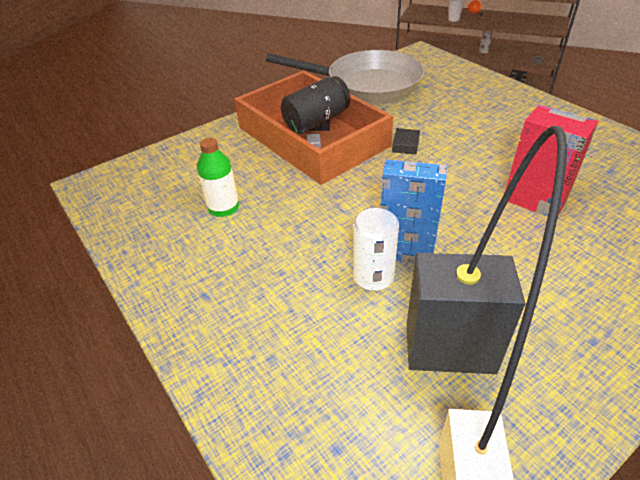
[INFO] estimated depth of the jar at (315, 104) (centimeters): 97
[INFO] closest between the bottle at (217, 179) and the box at (414, 204): box
[INFO] the bottle at (217, 179) / the can at (375, 248) distance (centimeters): 33
[INFO] closer: the spot at (434, 229) or the spot at (76, 114): spot at (434, 229)
